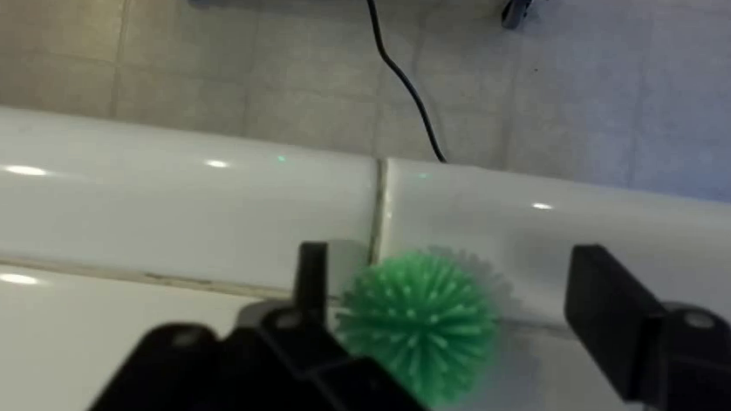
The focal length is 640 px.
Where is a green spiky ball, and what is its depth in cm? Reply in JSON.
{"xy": [420, 328], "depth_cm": 14.9}
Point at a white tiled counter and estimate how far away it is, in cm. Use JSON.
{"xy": [62, 353], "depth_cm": 17.7}
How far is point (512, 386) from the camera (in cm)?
18.1
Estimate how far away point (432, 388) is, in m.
0.150
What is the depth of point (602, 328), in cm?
14.3
